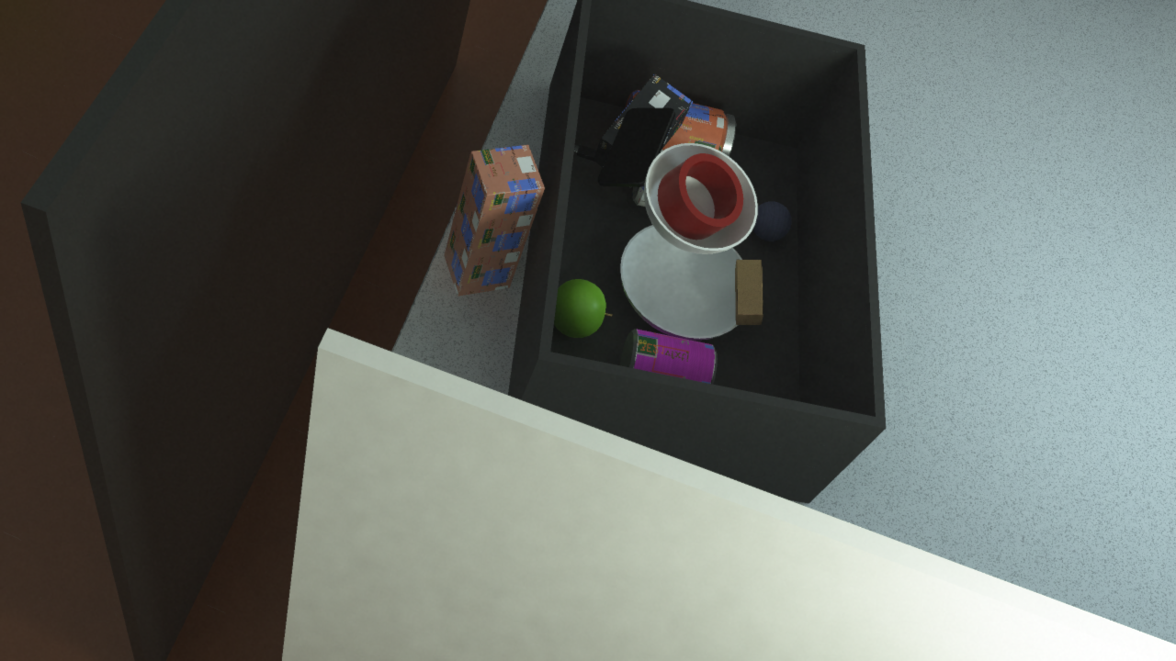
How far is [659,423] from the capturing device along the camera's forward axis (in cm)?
139.3

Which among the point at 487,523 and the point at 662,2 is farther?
the point at 662,2

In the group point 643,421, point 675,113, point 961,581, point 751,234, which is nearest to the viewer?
point 961,581

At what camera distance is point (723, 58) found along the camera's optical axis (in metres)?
1.705

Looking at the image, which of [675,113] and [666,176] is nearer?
[666,176]

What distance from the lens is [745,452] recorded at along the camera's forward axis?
143.5 centimetres

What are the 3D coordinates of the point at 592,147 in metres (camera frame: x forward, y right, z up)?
(1.751, 0.006, 0.265)

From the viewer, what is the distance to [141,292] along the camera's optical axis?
1225 mm

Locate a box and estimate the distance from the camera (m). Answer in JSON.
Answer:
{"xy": [492, 218], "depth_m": 1.435}

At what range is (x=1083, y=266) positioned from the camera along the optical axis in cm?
187.6

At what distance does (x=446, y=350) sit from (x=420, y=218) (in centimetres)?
126.2

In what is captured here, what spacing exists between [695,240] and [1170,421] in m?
0.783

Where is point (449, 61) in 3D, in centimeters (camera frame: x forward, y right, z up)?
(286.2, -32.6, 63.4)

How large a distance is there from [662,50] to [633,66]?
53mm

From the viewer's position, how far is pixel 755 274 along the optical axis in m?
1.590

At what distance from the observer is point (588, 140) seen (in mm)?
1756

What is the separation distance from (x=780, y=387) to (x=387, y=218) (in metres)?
1.349

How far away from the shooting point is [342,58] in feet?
5.664
